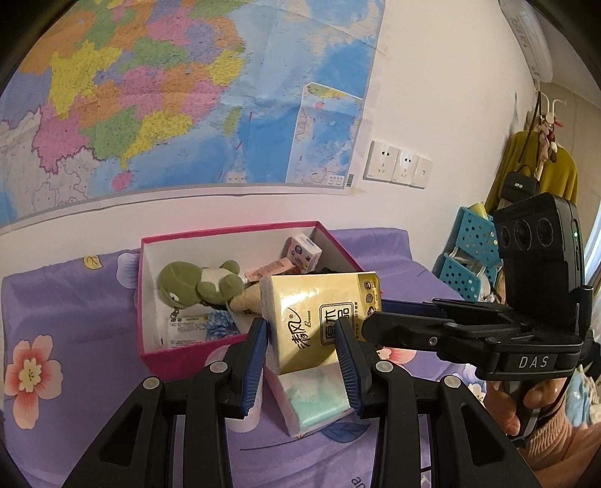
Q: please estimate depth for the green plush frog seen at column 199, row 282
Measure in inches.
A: That's 11.3 inches.
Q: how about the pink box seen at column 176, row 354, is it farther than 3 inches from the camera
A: yes
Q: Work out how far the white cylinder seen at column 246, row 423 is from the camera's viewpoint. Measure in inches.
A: I'd estimate 7.2 inches.
